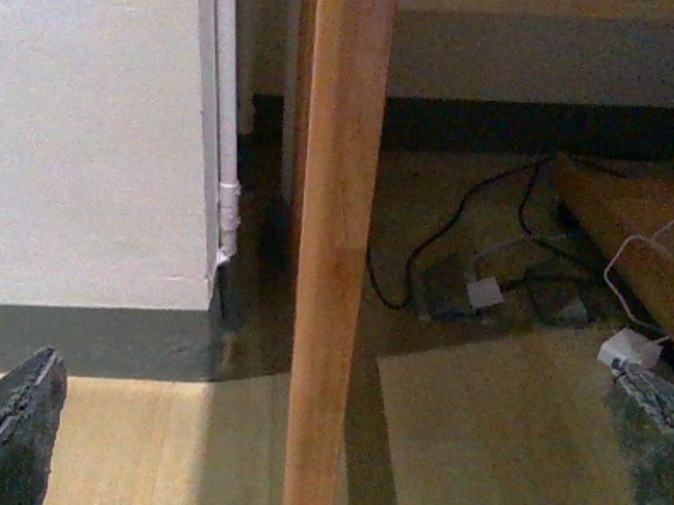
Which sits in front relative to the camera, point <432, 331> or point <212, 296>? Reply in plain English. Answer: Measured from the camera, the closer of point <432, 331> and point <212, 296> is point <212, 296>.
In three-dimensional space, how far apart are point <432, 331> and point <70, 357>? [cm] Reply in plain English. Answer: The distance from point <432, 331> to point <70, 357> is 51.8 cm.
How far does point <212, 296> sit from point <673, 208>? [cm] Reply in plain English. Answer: The direct distance between point <673, 208> and point <212, 296> works out to 80.7 cm.
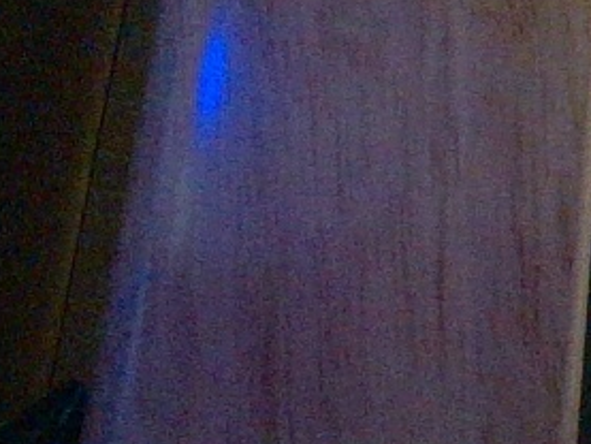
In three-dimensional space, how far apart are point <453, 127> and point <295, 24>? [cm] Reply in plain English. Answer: The distance from point <453, 127> to point <295, 24> is 1.9 cm.
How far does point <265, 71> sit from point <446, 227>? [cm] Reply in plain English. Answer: The direct distance between point <446, 227> and point <265, 71> works out to 2.3 cm.
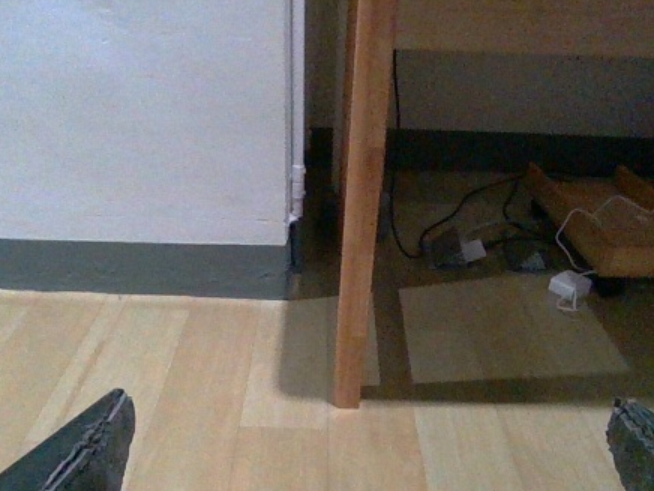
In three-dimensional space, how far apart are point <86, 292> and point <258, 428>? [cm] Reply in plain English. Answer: The distance from point <86, 292> to point <258, 428> is 41.2 cm.
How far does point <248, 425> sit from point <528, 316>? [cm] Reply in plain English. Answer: The direct distance between point <528, 316> and point <248, 425> works out to 54.6 cm.
